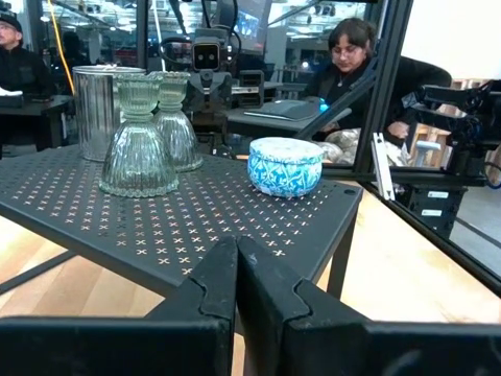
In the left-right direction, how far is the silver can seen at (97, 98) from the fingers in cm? 11.5 cm to the left
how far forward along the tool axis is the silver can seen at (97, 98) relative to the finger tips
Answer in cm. 25.2 cm
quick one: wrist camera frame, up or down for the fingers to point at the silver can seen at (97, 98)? up
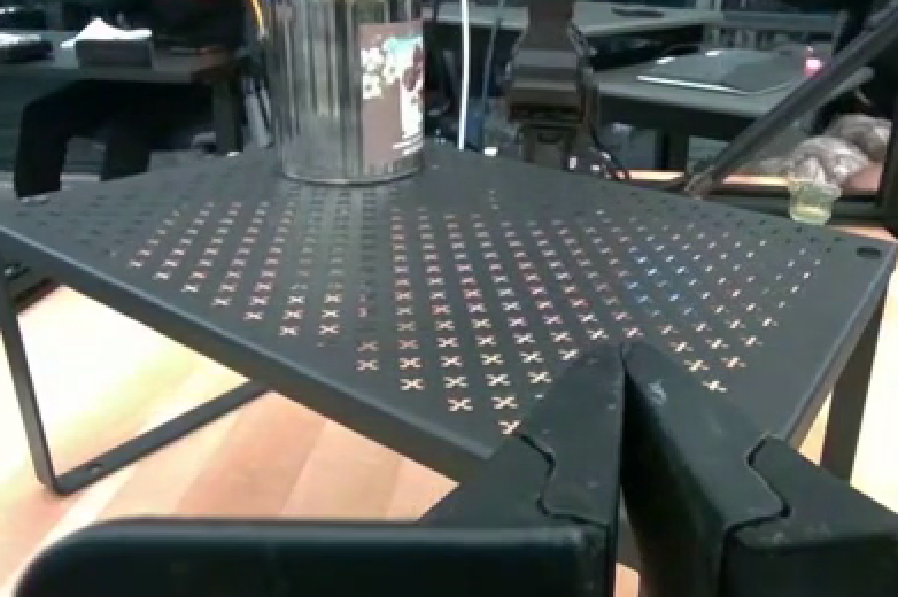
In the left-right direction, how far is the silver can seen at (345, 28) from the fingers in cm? 10.1 cm to the left
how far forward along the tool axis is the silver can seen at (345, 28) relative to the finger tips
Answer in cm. 25.2 cm
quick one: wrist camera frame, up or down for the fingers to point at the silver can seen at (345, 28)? up
